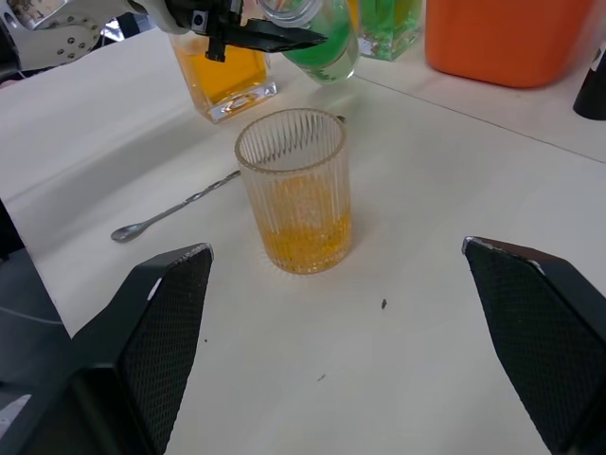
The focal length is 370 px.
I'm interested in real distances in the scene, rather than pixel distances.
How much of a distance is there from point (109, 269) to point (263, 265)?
12.7 cm

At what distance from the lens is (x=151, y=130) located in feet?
1.45

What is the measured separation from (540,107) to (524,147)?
0.240 ft

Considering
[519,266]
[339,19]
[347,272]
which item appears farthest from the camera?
[339,19]

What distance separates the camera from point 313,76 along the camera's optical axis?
42.7cm

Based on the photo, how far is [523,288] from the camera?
0.252 feet

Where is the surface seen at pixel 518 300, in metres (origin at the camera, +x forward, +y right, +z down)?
(0.078, 0.046, 0.016)

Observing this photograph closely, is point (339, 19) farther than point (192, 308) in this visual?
Yes

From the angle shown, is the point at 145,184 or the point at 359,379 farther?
the point at 145,184

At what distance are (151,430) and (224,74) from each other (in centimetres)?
41.2

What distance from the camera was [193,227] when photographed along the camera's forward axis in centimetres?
31.6

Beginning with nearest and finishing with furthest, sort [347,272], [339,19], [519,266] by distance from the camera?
[519,266] → [347,272] → [339,19]

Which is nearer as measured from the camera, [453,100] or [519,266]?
[519,266]

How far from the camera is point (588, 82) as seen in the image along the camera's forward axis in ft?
1.11

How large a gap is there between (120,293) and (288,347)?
0.18 m

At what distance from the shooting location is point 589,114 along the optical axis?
346mm

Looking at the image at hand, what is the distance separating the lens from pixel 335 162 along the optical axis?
0.23 metres

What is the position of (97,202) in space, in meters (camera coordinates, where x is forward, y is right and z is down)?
(0.359, -0.199, -0.022)

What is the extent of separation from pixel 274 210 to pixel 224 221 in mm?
87

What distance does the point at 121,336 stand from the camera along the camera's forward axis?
60mm

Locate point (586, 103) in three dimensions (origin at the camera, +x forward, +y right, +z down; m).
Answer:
(0.345, 0.268, -0.115)

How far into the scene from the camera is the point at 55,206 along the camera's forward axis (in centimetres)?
36.2

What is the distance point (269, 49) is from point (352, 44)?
0.13m
